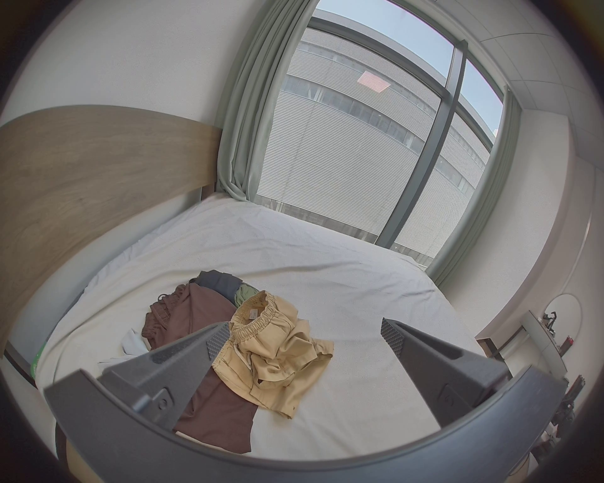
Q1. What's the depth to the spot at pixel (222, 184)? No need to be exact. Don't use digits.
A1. Forty-one inches.

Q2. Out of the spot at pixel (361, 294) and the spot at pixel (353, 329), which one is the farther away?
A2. The spot at pixel (361, 294).

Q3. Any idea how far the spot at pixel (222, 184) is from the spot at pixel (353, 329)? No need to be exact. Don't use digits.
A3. Forty-six inches.

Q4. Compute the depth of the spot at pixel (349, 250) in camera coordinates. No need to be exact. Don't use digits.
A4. Forty-four inches.

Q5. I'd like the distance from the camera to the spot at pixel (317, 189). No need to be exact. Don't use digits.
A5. Fifty-two inches.

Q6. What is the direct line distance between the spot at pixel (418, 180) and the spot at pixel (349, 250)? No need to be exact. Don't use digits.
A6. Thirty-six inches.

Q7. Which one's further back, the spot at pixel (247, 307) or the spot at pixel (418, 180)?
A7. The spot at pixel (418, 180).

